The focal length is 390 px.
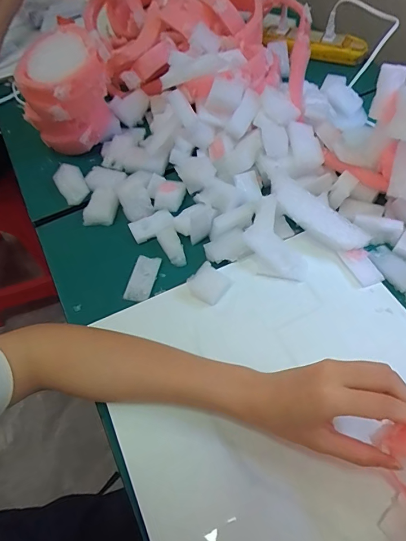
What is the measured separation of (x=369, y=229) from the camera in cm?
43.3

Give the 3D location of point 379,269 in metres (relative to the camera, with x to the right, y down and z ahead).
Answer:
(0.186, -0.001, 0.409)

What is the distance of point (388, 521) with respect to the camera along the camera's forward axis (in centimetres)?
28.3

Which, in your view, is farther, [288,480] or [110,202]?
[110,202]

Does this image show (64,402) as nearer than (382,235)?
No

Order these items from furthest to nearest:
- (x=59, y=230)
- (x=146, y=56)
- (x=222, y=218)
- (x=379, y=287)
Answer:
(x=146, y=56), (x=59, y=230), (x=222, y=218), (x=379, y=287)

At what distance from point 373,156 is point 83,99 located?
35.7 cm

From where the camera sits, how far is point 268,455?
0.319 m

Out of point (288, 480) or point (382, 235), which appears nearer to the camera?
point (288, 480)

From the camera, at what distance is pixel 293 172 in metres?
0.451

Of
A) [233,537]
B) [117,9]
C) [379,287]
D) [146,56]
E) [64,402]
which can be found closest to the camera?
[233,537]

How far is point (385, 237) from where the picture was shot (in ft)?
1.419

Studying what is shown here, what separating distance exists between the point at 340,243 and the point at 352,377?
0.590 ft

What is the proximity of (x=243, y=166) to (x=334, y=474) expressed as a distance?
1.103ft

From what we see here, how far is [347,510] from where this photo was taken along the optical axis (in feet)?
0.965

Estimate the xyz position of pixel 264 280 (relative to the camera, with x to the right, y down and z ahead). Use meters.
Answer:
(0.066, 0.011, 0.414)

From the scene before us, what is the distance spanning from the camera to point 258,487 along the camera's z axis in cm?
31.0

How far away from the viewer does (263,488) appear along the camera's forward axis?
30.9 centimetres

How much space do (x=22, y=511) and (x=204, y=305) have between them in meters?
0.356

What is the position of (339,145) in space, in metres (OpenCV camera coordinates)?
(0.171, -0.157, 0.485)

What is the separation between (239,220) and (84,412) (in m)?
0.867

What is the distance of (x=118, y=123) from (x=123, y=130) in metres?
0.014

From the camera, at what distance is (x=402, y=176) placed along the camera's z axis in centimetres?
39.2
